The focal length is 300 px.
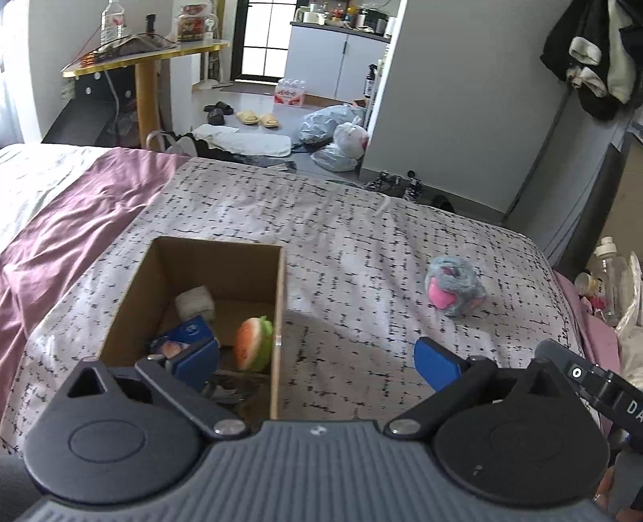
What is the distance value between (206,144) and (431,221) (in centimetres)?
122.0

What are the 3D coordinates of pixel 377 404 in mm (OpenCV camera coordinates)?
(67, 149, 301)

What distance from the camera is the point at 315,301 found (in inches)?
15.53

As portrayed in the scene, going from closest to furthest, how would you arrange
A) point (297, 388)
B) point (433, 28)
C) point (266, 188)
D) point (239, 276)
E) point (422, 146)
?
point (297, 388), point (239, 276), point (266, 188), point (433, 28), point (422, 146)

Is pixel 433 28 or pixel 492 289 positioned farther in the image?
pixel 433 28

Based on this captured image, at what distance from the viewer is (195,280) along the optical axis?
0.339m

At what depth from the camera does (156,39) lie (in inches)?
23.10

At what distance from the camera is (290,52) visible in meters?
2.084

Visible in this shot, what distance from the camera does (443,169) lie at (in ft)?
4.748

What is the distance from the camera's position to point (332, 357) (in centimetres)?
33.7

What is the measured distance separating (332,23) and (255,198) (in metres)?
2.433

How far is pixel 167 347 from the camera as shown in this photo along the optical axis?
0.264 meters

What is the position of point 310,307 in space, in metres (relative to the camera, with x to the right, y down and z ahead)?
(-0.010, 0.051, 0.383)

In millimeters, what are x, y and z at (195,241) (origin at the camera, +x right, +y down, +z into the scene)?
(-133, -29, 305)

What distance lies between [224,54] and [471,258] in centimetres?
323.1

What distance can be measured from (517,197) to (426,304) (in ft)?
4.865

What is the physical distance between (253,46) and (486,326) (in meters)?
3.303

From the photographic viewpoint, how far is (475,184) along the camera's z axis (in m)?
1.458

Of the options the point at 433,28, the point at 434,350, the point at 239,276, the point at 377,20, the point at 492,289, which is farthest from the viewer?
the point at 377,20

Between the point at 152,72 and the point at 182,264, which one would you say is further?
the point at 152,72

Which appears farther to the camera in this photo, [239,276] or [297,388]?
[239,276]

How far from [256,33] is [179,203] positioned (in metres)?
2.964

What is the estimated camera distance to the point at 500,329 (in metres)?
0.409
